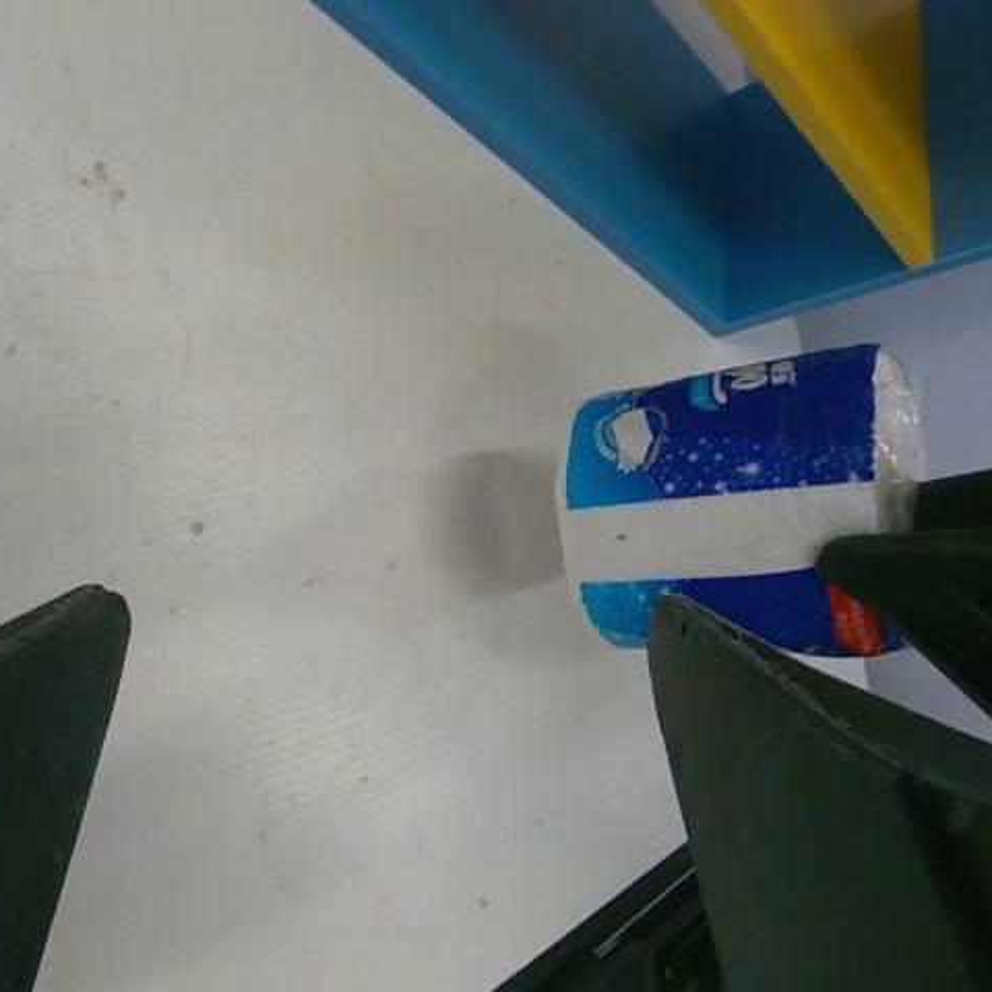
If the robot picked up the yellow board @ column 833, row 50 and carried it to the blue-and-white paper towel roll, would that object end up farther from the camera or closer to it than where it started?
1. farther
2. closer
2
are your jaws right of the blue-and-white paper towel roll?
1. No
2. Yes
1
Horizontally in the image, which side of the yellow board @ column 833, row 50 is the gripper on?
1. left
2. right
1
In the image, is the blue-and-white paper towel roll down or up with respect to the yellow board @ column 833, row 50?
1. down
2. up
1
